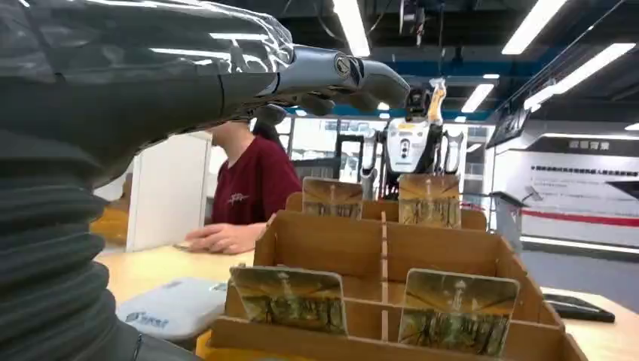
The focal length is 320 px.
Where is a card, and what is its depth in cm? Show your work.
Pixel: (458, 304)
Edge pixels: (404, 303), (510, 319)
Size in pixels = √((510 − 404)² + (319 − 303)²) = 107 px
True size ≈ 5.4 cm
Depth = focal length × true size / size in pixels = 320 × 5.4 / 107 = 16.1 cm
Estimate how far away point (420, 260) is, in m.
0.277
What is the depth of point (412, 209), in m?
0.293
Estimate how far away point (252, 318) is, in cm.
17.5
